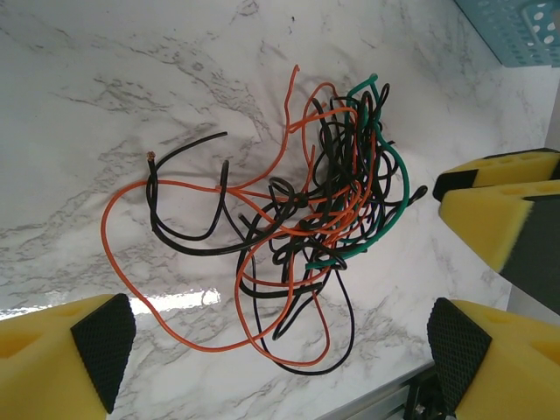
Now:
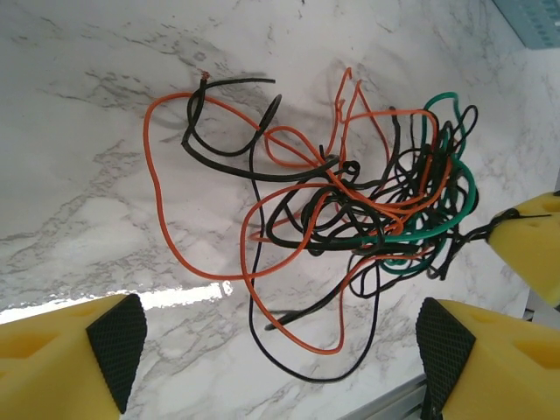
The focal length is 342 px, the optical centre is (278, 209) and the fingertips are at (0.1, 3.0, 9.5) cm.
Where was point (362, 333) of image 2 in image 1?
[347, 332]
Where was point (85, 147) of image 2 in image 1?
[91, 146]
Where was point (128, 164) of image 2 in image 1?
[129, 163]
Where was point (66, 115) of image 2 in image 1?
[74, 117]
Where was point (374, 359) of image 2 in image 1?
[359, 357]
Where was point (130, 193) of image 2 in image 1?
[131, 190]
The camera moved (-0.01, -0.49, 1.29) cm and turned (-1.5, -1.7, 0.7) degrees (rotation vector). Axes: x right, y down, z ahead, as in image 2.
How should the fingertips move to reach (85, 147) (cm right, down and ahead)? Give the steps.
Match in image 1: (91, 146)
Lens distortion: small
With the camera's turn undone = (91, 146) rotated by (1.5, 1.7, -0.7) degrees = (102, 140)
Disparity in x = 102 - 85 = 17 px
Pixels from centre = 102 - 278 = -176 px
Depth = (focal length * move right - pixels from centre * move ahead) / disparity = (342 * (-0.01) - (-176) * 1.29) / 17 = (-3.42 - (-227.04)) / 17 = 223.62 / 17 = 13.2 cm
Right of the camera = (x - centre x) * depth / focal length = (85 - 278) * 13.2 / 342 = -7.4 cm
Down from the camera = (y - centre y) * depth / focal length = (147 - 209) * 13.2 / 342 = -2.4 cm
From the fingertips = (right, down, depth) - fingertips = (-7.4, -2.4, 13.2) - (0.1, 3.0, 9.5) = (-7.5, -5.4, 3.7) cm
If I closed now, would that point be between the fingertips? no
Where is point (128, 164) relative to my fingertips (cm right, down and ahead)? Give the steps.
Match in image 1: (129, 163)
Lens distortion: small
With the camera's turn undone = (129, 163) rotated by (1.5, 1.7, -0.7) degrees = (140, 156)
Disparity in x = 140 - 128 = 12 px
Pixels from centre = 140 - 278 = -138 px
Depth = (focal length * move right - pixels from centre * move ahead) / disparity = (342 * (-0.01) - (-138) * 1.29) / 12 = (-3.42 - (-178.02)) / 12 = 174.6 / 12 = 14.5 cm
Right of the camera = (x - centre x) * depth / focal length = (128 - 278) * 14.5 / 342 = -6.4 cm
Down from the camera = (y - centre y) * depth / focal length = (164 - 209) * 14.5 / 342 = -1.9 cm
From the fingertips = (right, down, depth) - fingertips = (-6.4, -1.9, 14.5) - (0.1, 3.0, 9.5) = (-6.5, -4.9, 5.0) cm
If I closed now, would that point be between the fingertips? no
